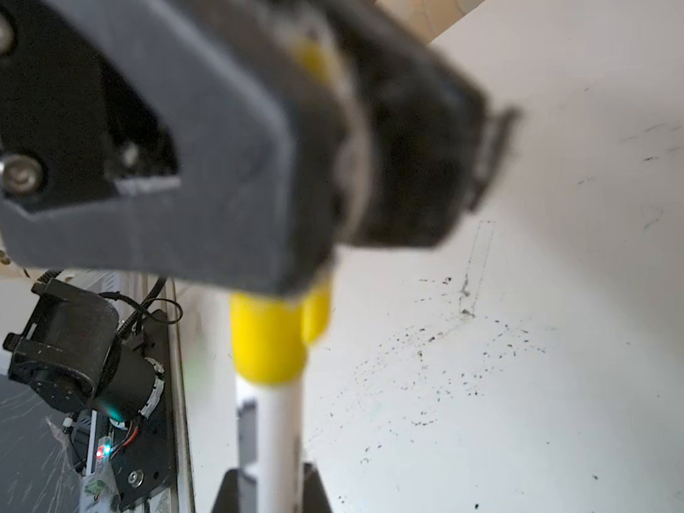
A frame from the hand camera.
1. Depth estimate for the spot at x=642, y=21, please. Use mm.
I'd estimate 432 millimeters.
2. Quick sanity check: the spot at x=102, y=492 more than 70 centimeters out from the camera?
no
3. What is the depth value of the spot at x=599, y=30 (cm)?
Its depth is about 44.9 centimeters.
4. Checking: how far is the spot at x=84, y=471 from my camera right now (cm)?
It's 37.9 centimeters away.
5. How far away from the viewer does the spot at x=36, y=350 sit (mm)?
About 279 millimeters.
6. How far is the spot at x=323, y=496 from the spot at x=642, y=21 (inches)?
About 20.1 inches, straight-line.
